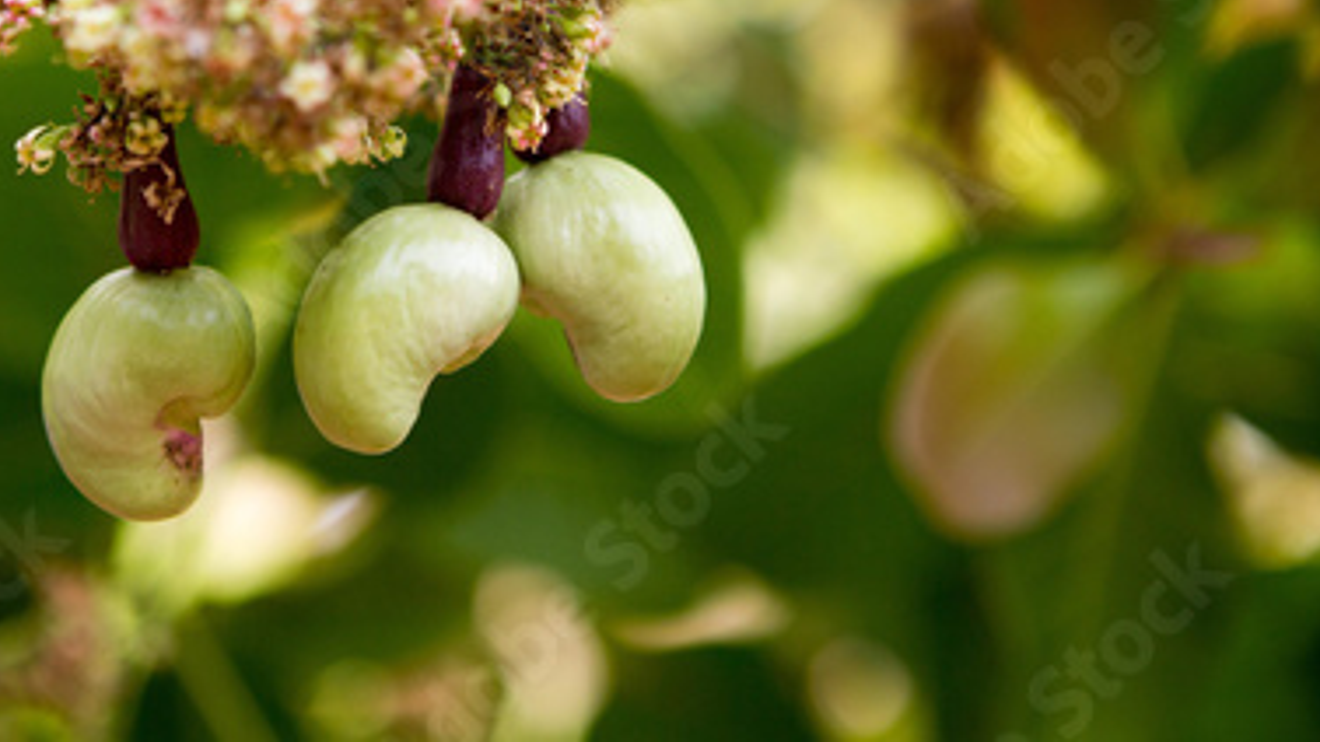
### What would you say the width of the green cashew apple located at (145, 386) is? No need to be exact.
24 millimeters

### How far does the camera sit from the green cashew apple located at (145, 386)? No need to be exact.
339 millimeters

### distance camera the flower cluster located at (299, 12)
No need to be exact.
300 millimeters

